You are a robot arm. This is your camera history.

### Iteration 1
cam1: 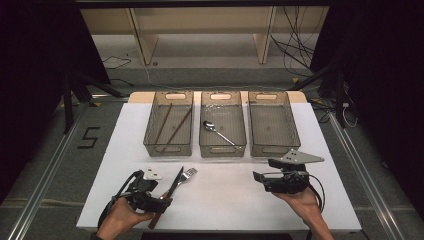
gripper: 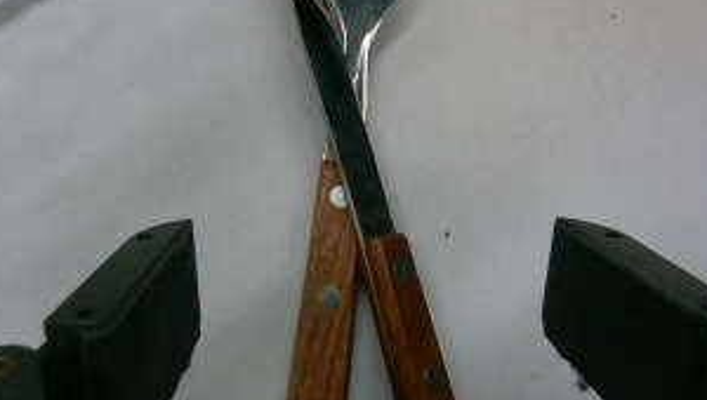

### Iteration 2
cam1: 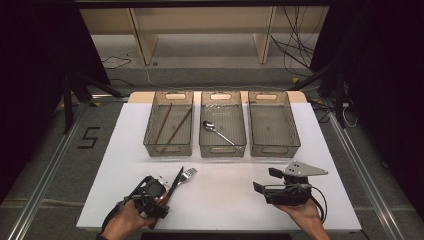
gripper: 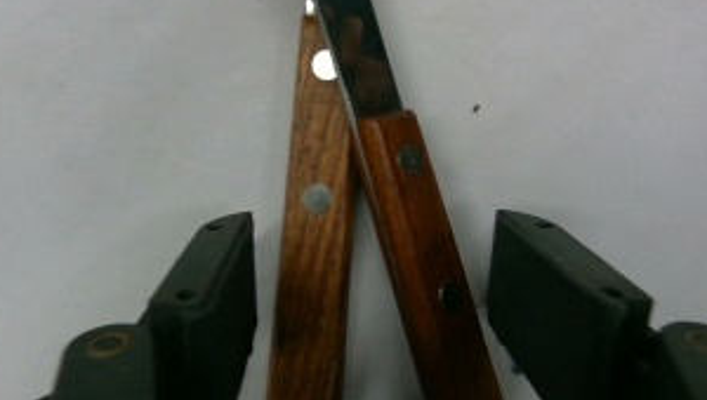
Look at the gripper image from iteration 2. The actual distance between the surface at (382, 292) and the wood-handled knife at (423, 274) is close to 0.02 m.
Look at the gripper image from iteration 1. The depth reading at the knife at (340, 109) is 0.14 m.
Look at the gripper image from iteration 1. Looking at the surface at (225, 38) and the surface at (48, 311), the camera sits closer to the surface at (48, 311).
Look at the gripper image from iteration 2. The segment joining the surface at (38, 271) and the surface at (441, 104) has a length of 0.10 m.
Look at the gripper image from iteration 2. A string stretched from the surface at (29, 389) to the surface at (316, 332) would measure 0.07 m.
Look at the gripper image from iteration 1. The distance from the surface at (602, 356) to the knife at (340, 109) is 0.09 m.
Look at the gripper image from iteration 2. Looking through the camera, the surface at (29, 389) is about 0.12 m away.
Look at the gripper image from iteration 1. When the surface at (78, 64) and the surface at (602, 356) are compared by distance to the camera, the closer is the surface at (602, 356).
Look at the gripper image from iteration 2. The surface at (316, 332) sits 0.11 m from the camera.
